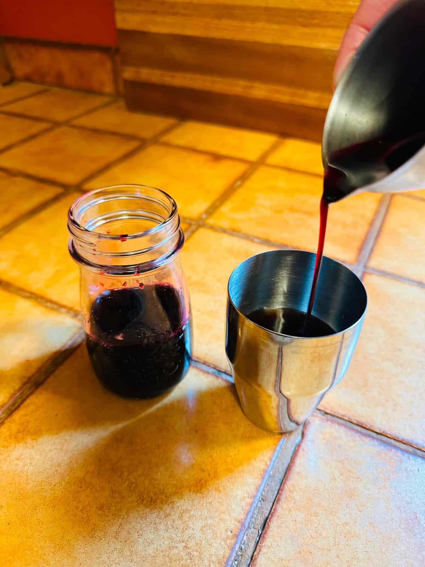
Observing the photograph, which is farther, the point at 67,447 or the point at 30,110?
the point at 30,110

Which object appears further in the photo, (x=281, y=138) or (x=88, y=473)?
(x=281, y=138)

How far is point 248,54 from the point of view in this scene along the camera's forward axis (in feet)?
2.93

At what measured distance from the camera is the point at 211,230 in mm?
626

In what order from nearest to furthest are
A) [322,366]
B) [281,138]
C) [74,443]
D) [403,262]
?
[322,366] < [74,443] < [403,262] < [281,138]

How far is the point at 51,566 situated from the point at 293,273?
29 cm

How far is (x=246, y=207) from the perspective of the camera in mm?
687

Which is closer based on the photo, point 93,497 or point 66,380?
point 93,497

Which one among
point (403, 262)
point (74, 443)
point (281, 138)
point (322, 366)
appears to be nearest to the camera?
point (322, 366)

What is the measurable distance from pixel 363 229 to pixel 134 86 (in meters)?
0.70

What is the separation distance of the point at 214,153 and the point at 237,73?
21cm

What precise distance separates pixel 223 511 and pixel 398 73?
37 cm

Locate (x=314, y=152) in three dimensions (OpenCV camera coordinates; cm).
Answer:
(21, -26, 88)

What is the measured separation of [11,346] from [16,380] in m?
0.05

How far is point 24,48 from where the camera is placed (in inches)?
48.6

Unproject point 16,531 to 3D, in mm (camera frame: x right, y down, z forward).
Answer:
(-139, 177, 311)

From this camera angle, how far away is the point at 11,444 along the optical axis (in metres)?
0.36

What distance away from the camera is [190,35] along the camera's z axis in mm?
924

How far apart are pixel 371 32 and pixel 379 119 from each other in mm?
67

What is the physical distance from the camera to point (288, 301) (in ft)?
1.42

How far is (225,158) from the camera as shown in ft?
2.76

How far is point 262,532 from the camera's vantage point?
31 centimetres

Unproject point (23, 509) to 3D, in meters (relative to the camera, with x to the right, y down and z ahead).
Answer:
(-0.14, 0.17, 0.32)
